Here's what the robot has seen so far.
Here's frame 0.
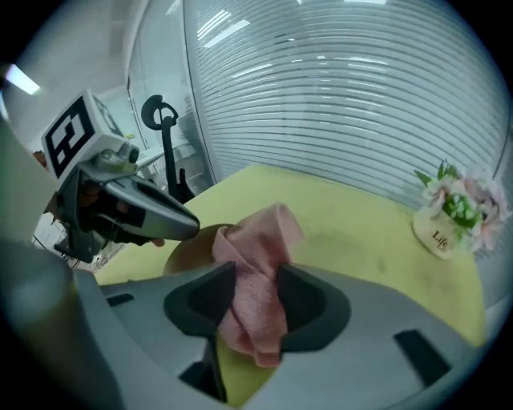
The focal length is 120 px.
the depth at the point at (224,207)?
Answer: about 27.7 cm
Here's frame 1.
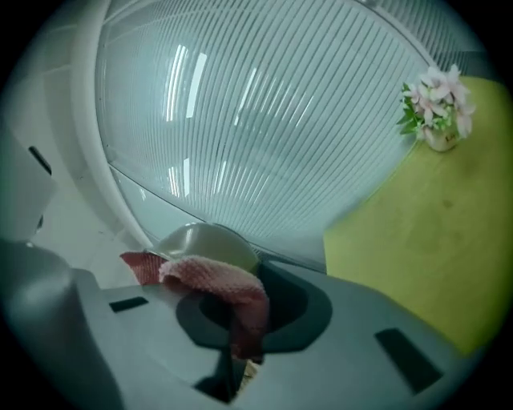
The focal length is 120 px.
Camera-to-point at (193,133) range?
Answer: about 37.3 cm
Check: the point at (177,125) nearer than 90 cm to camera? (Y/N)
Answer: Y
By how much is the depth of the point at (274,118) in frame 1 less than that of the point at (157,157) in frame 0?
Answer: 47.2 cm
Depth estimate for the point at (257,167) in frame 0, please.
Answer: about 42.2 cm
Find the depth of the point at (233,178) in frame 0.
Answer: about 37.6 cm
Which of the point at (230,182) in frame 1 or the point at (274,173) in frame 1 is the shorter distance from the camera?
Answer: the point at (274,173) in frame 1
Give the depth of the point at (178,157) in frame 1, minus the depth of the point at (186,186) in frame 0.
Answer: -22.3 cm
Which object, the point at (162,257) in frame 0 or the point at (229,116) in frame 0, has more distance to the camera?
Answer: the point at (229,116) in frame 0
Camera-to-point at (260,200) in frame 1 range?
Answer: about 50.7 cm
